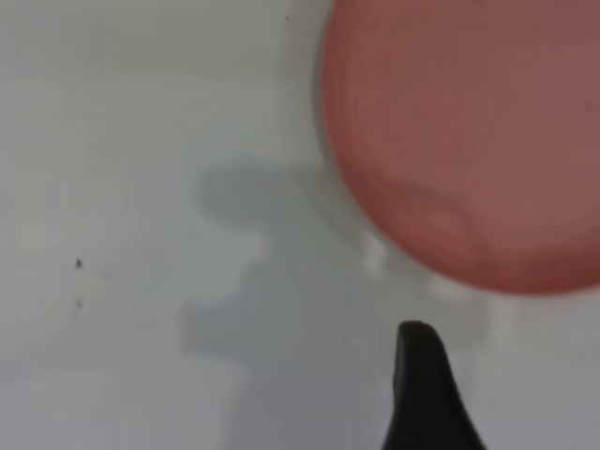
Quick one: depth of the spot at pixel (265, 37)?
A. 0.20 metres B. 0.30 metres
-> B
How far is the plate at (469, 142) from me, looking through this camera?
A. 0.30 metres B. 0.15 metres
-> A
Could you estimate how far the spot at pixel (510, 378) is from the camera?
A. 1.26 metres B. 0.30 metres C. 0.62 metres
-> B
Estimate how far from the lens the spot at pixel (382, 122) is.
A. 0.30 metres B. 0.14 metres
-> A
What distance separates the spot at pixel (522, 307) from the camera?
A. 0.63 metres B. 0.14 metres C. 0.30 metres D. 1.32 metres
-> C
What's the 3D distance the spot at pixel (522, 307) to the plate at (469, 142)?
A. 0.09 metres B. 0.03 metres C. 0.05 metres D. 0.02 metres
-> A
